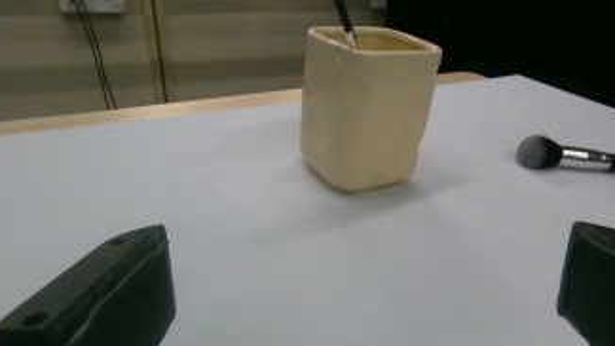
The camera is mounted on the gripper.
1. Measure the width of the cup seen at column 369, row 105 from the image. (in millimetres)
93 mm
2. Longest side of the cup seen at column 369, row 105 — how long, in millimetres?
135 mm
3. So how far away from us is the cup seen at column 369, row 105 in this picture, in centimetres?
27.9 cm
